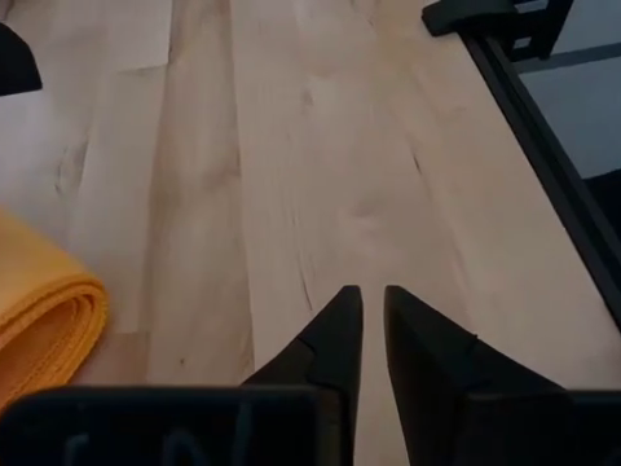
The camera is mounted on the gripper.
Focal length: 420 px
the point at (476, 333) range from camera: 16.8 centimetres
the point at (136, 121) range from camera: 26.7 centimetres
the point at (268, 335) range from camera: 18.1 centimetres
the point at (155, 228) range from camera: 22.0 centimetres
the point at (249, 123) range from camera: 25.2 centimetres
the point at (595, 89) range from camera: 126.1 centimetres
